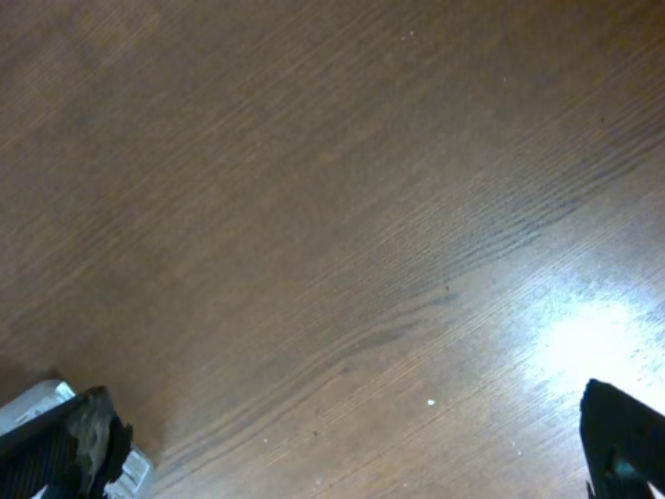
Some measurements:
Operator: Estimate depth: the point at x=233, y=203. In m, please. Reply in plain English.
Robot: The distance from the camera to the point at x=233, y=203 is 0.320 m.
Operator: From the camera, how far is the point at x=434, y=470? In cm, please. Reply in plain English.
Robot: The point at x=434, y=470 appears at a camera distance of 35.7 cm.
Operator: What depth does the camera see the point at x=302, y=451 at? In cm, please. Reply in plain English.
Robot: The camera sees the point at x=302, y=451 at a depth of 35.1 cm.
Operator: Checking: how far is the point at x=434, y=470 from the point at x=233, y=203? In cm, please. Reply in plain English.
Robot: Measured point to point, the point at x=434, y=470 and the point at x=233, y=203 are 26.1 cm apart.
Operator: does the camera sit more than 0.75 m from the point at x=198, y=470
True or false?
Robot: false
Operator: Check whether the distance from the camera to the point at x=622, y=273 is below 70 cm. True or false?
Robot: true
